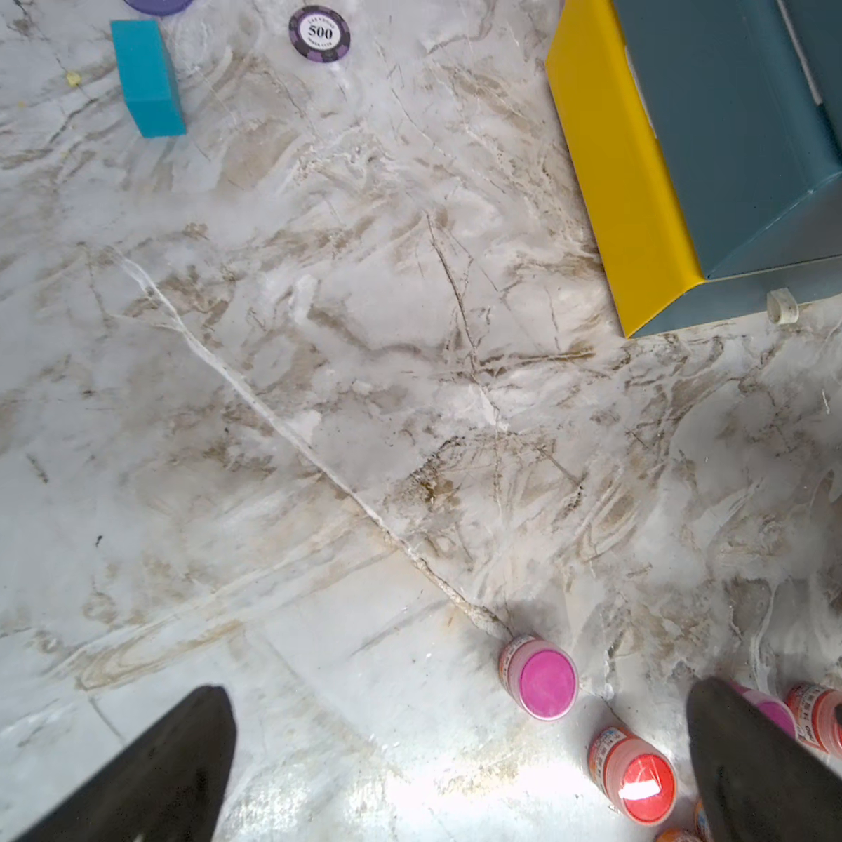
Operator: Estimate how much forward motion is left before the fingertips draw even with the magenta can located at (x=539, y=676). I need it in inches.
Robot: 3.8 inches.
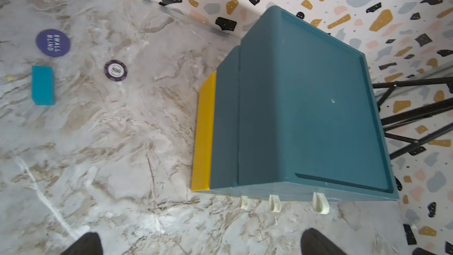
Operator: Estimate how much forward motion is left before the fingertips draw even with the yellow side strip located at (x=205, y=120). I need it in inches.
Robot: 10.5 inches.
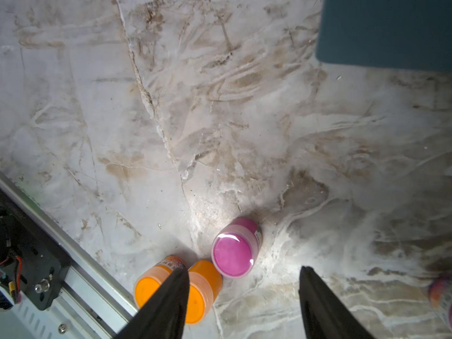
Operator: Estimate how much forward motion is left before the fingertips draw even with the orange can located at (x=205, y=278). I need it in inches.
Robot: 1.5 inches.
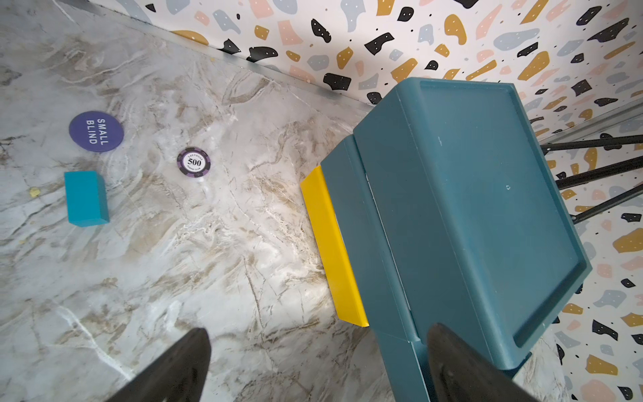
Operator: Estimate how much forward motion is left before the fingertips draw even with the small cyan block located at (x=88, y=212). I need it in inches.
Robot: 5.6 inches.
